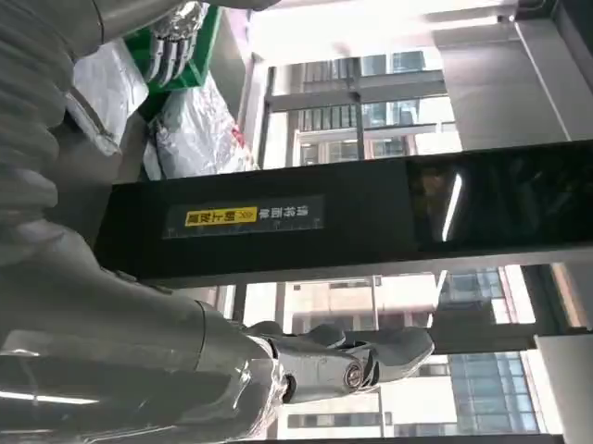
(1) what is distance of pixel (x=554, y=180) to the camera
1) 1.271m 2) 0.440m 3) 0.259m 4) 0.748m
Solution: 2
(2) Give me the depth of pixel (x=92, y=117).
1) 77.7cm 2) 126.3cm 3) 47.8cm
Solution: 3
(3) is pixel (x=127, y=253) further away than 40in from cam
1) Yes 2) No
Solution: 2
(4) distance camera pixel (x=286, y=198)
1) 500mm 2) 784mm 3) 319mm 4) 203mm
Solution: 1
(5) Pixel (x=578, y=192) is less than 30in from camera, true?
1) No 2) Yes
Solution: 2
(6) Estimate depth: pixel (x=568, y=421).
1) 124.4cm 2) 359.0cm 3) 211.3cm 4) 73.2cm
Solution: 3
